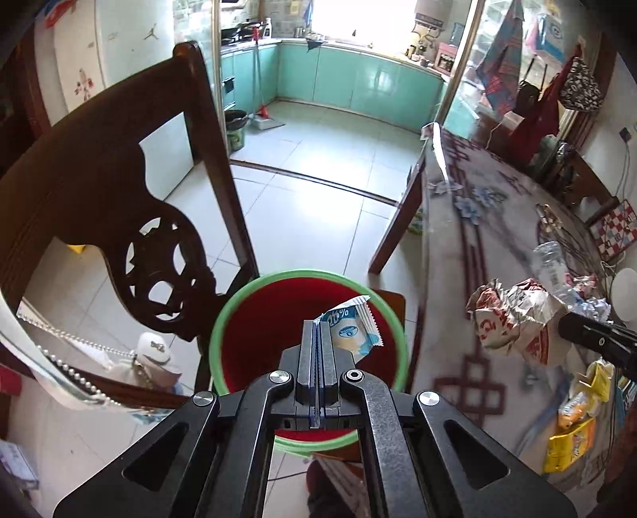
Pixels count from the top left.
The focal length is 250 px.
For my depth test, please say which of the pale tiled floor at (319, 191) and the red bin at (223, 339) is the farther object. -> the pale tiled floor
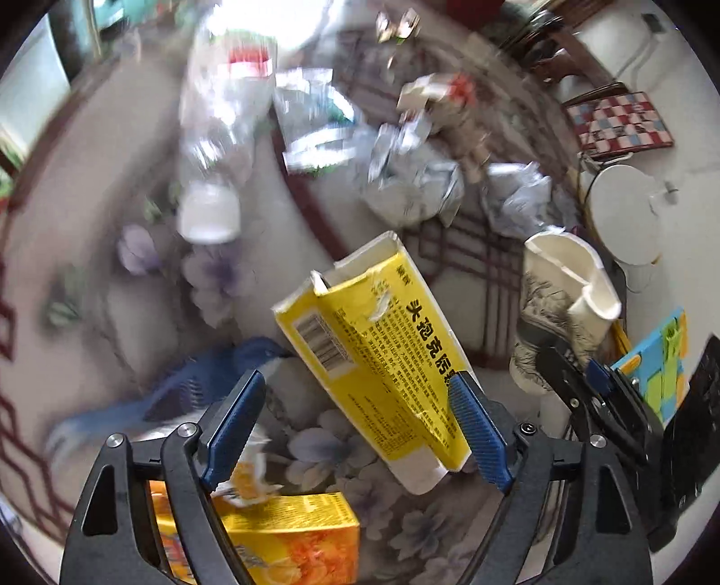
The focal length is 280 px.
For my depth test, please say which of the spot at (185, 225) and the spot at (352, 81) is the farther object. -> the spot at (352, 81)
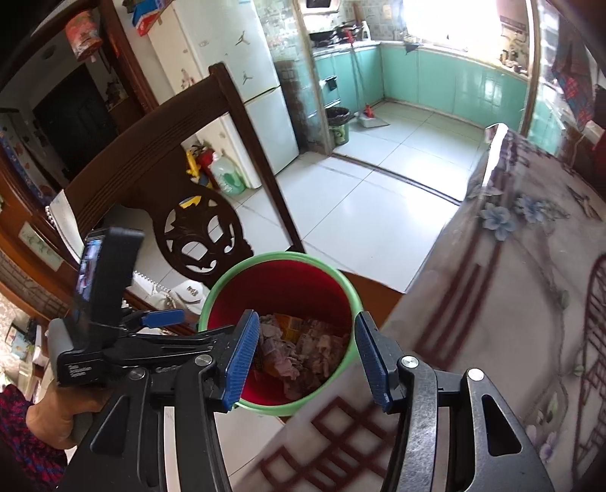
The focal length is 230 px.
For my depth test, please say which of the spot at (311, 223) and the spot at (243, 402) is the farther object. -> the spot at (311, 223)
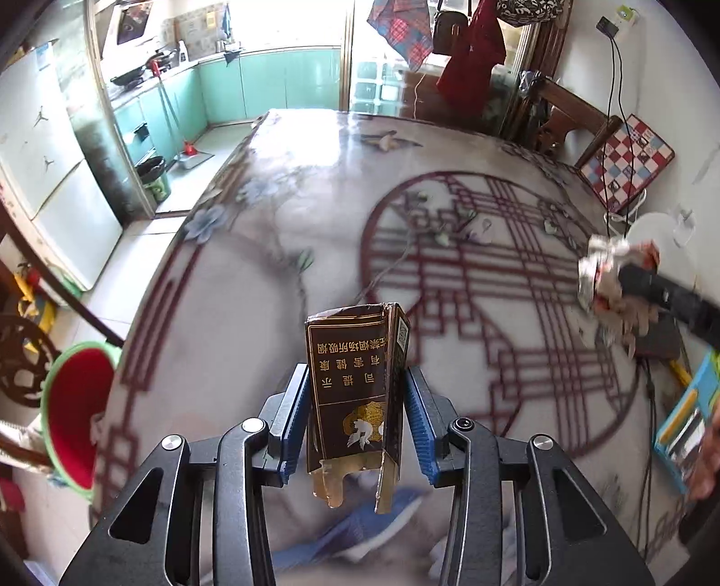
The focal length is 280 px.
For my depth test, please say which of the spot at (243, 76) and the spot at (206, 444) is the farther object. -> the spot at (243, 76)
